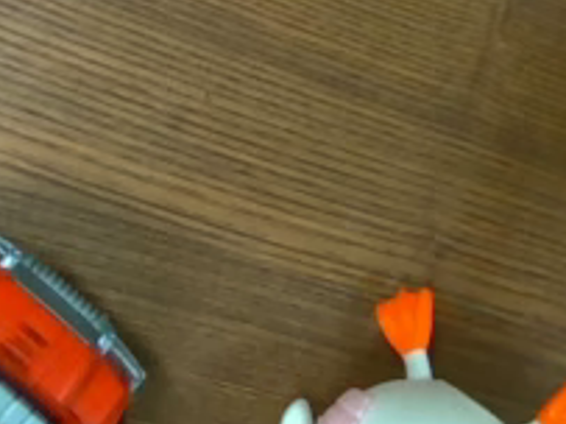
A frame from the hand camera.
dist the surface at [90, 355] to the surface at [347, 341]? Approx. 8.2 centimeters
Determine whether the surface at [216, 283] or the surface at [90, 355] is closer to the camera. The surface at [90, 355]
Check whether the distance from the camera to the surface at [79, 333] is below 45 centimeters. Yes
Depth estimate for the surface at [347, 341], please. Approx. 24.7 centimeters
What's the distance from my viewpoint to the surface at [514, 138]? Approx. 26.2 centimeters
What's the z-distance of the surface at [517, 157] from the camera? Approx. 26.2 centimeters
Checking: how far is the surface at [193, 207] from my camera right now? Approx. 23.8 centimeters
